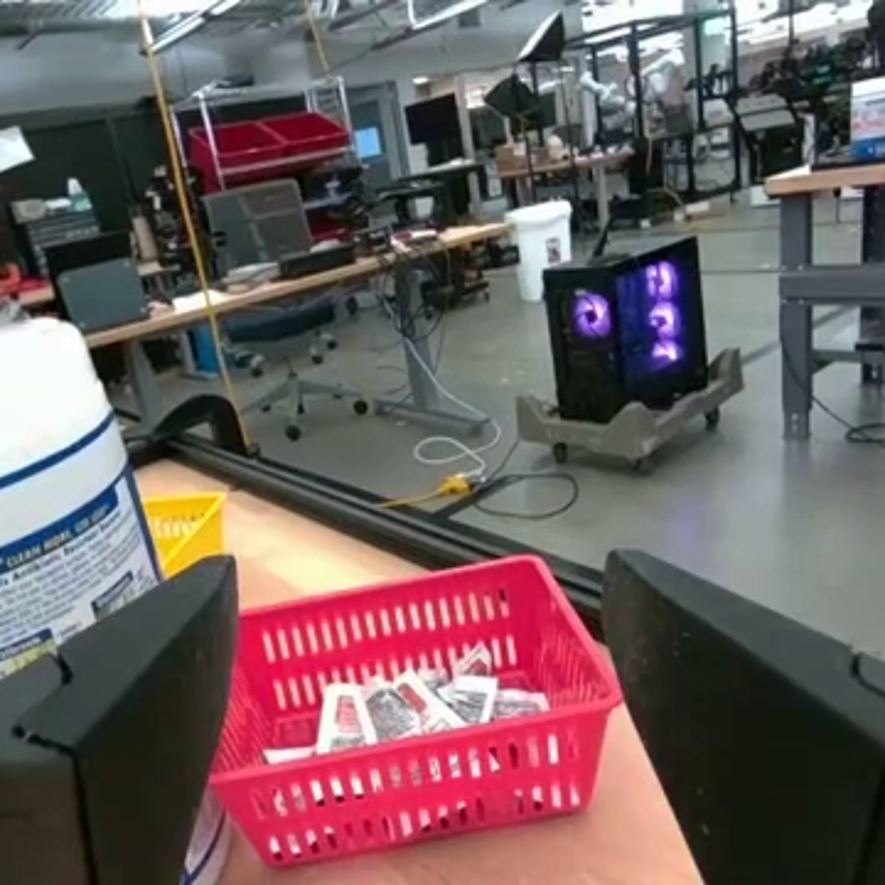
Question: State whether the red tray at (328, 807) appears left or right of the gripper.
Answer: left

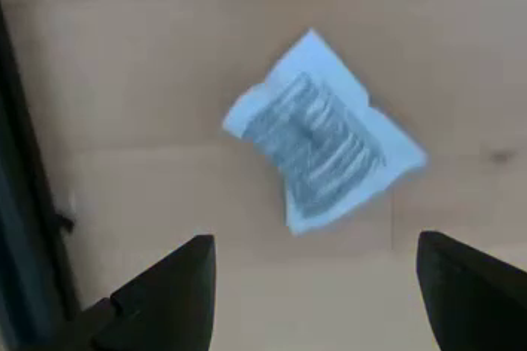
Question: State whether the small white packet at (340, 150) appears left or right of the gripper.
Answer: right

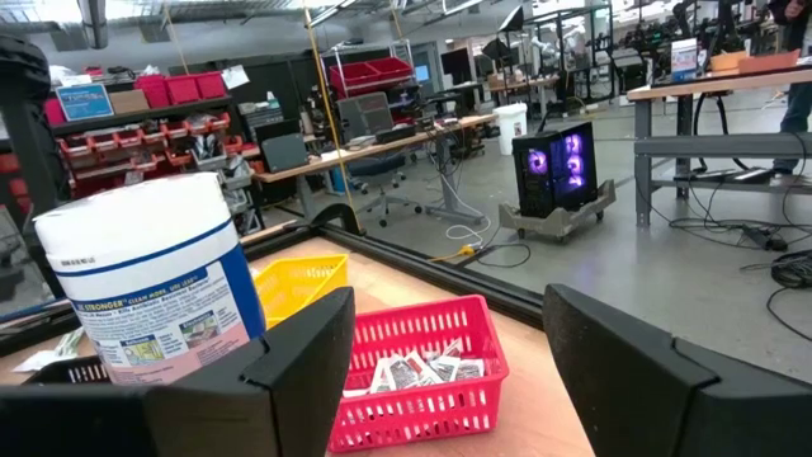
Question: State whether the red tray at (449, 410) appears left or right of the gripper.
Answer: right

